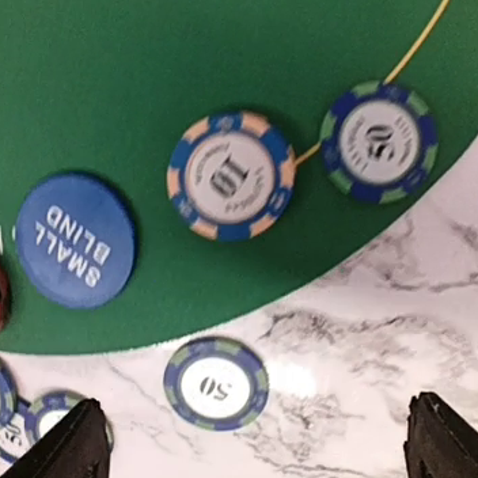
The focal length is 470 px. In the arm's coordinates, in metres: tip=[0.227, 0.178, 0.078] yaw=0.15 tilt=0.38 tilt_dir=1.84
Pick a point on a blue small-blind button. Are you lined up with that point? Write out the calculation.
Blue small-blind button: at (78, 242)
Going straight down, the gripper lands at: (266, 320)
Offset right in the picture: about -0.066 m
Offset up in the picture: about 0.029 m
Picture right, in the arm's axes = (cos(yaw), sin(yaw)) = (cos(0.15), sin(0.15)) = (0.989, 0.149)
Picture up, in the arm's axes = (-sin(yaw), cos(yaw)) = (-0.149, 0.989)
Move = offset right * picture right + offset up * picture up = -0.066 * (0.989, 0.149) + 0.029 * (-0.149, 0.989) = (-0.070, 0.019) m
Target = tip + move = (0.227, 0.178) + (-0.070, 0.019) = (0.157, 0.197) m
Length of the move = sqrt((-0.070)^2 + 0.019^2) = 0.073 m
Lined up (within 0.02 m)? 0.073 >= 0.02, so no
